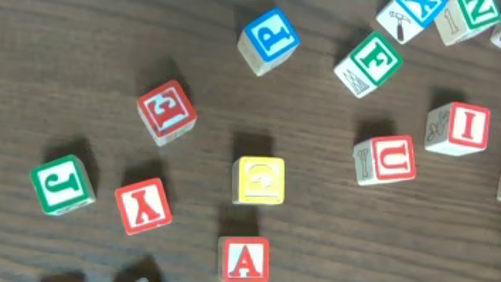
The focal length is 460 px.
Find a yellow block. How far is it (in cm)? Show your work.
Pixel: (262, 170)
Opposite edges: (237, 180), (283, 180)
Apparent size = 283 − 237 = 46 px
Physical size ≈ 3.1 cm
Distance = focal length × physical size / apparent size = 460 × 3.1 / 46 = 31.0 cm
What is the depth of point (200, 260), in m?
0.326
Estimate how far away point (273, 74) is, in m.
0.342
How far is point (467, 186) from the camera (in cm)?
35.4
